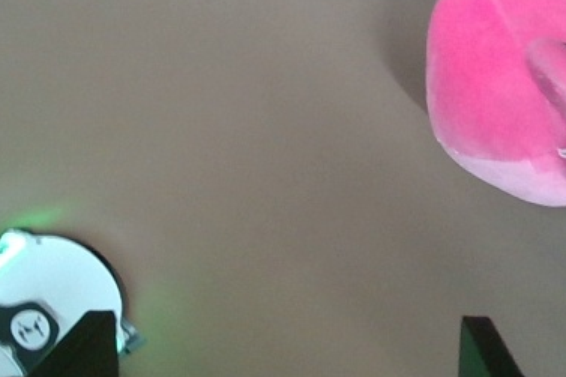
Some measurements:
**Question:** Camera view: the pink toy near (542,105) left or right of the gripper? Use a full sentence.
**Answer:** With the gripper as reference, the pink toy near (542,105) sits to the right.

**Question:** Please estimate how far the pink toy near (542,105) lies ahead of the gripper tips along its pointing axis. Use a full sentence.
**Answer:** Looking down the gripper's axis, the fingertips are behind the pink toy near (542,105) by 173 millimetres.

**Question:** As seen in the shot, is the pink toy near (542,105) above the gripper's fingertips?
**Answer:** Yes.

